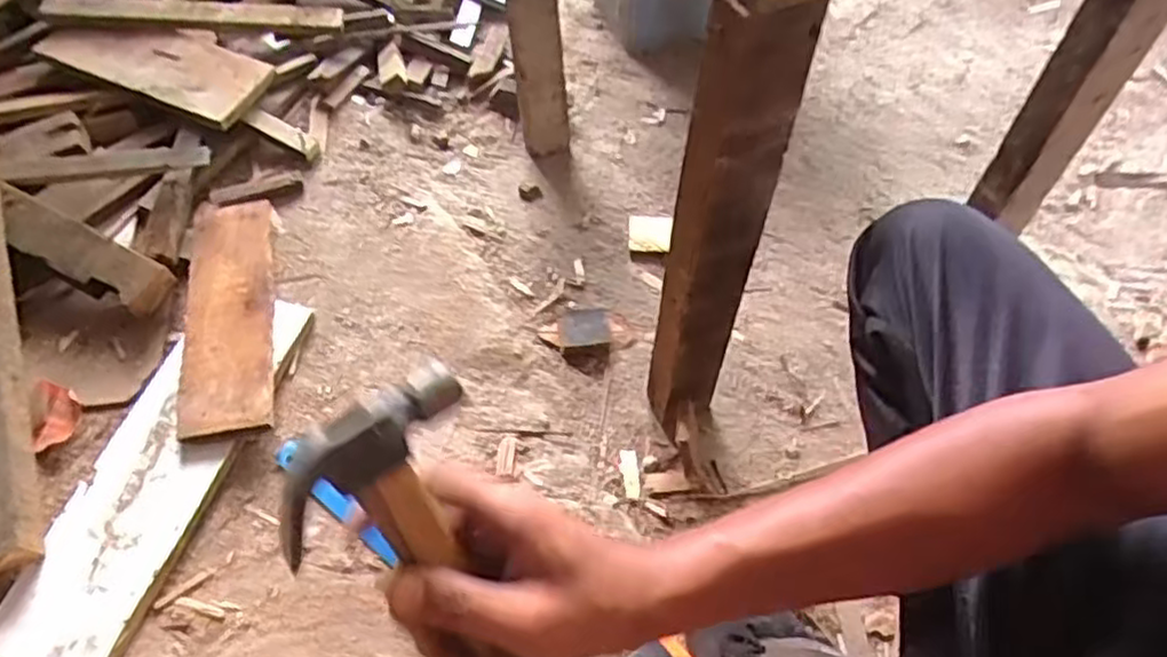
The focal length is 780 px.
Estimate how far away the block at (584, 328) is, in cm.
91.9
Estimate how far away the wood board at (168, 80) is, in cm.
103.4
